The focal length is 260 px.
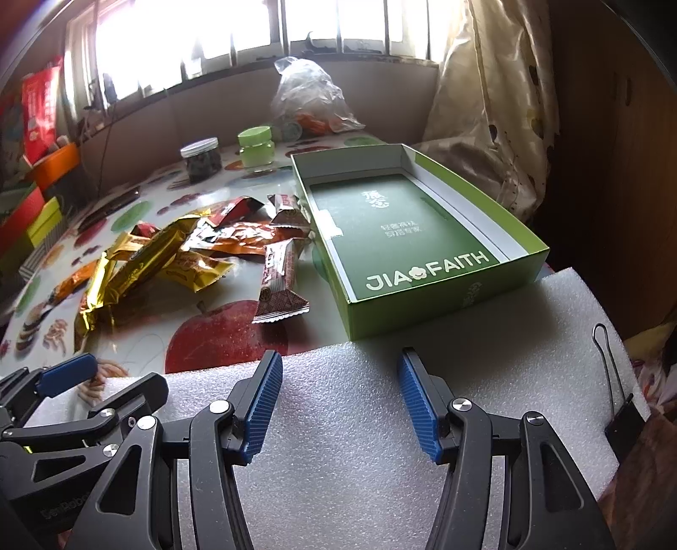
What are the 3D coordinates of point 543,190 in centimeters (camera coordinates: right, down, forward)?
(50.4, -23.9, 45.4)

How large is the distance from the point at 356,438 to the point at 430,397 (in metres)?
0.042

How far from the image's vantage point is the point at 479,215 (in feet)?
0.662

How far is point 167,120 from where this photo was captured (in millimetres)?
474

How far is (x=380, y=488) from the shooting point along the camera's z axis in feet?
0.270

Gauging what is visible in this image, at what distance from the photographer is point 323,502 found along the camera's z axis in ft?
0.259

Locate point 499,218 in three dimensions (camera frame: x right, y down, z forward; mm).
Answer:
(132, -56, 177)

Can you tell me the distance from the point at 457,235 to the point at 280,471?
21.0cm

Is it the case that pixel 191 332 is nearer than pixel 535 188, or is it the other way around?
pixel 191 332

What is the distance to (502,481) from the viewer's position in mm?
75

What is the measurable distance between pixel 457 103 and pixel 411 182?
536mm

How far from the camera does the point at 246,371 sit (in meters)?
0.125

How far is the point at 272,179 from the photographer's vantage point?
328mm

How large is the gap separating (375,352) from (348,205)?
16.2cm

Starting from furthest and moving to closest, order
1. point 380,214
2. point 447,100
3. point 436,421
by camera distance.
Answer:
1. point 447,100
2. point 380,214
3. point 436,421

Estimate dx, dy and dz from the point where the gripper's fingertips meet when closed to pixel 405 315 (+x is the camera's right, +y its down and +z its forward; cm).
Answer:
(3.4, -2.2, 0.1)

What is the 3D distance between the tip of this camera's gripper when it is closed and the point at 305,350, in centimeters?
2.2

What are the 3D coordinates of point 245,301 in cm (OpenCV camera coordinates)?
(-6.2, 0.9, 16.8)

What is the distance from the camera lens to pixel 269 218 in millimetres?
242

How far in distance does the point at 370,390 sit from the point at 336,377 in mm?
18

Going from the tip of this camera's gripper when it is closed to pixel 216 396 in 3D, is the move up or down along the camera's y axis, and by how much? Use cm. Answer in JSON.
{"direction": "down", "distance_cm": 1.9}

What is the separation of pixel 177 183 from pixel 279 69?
1.086 ft

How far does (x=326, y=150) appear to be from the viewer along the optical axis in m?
0.284

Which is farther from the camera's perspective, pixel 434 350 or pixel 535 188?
pixel 535 188

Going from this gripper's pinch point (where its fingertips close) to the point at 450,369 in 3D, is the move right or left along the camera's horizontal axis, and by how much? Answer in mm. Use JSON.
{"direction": "right", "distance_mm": 56}

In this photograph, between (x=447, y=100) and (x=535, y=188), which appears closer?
(x=535, y=188)

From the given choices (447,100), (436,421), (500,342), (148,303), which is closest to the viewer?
(436,421)
